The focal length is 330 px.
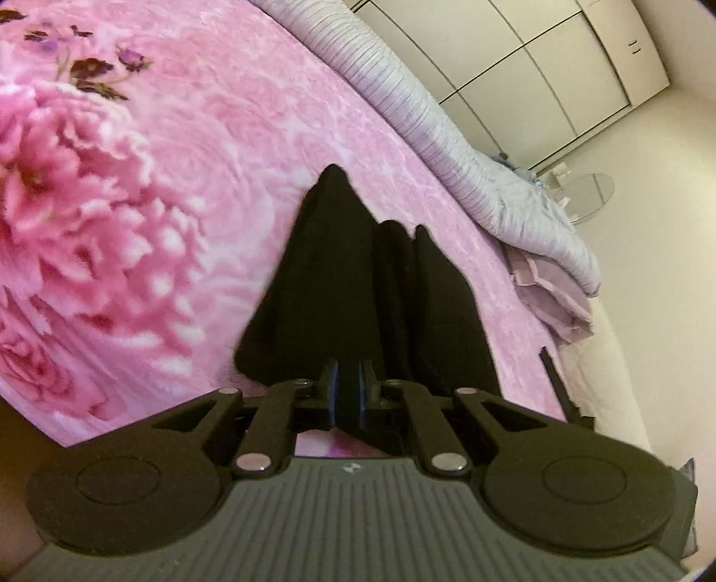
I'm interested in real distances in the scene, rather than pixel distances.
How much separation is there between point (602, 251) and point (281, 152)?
185.5cm

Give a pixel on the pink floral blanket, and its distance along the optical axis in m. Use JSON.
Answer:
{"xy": [188, 170], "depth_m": 0.212}

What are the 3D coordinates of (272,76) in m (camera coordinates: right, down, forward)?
(-0.125, -0.331, 0.430)

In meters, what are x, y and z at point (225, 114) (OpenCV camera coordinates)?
(-0.127, -0.176, 0.283)

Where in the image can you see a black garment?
(331, 278)

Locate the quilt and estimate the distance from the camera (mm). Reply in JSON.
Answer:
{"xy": [403, 99], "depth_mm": 755}

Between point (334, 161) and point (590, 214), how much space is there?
196.2cm

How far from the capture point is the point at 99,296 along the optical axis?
130 millimetres

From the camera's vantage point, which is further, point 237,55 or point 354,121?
point 354,121

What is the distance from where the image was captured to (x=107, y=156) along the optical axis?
6.08 inches

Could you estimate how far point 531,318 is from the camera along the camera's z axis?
1035 mm

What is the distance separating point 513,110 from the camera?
6.369 feet

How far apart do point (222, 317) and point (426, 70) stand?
2.293 metres

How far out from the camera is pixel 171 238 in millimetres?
177

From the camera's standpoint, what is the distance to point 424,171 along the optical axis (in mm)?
816

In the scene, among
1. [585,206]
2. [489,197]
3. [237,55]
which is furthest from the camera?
[585,206]

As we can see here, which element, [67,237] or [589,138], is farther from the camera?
[589,138]

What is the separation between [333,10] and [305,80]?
379 millimetres

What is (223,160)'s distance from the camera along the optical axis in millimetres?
248

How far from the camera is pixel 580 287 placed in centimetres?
109.3
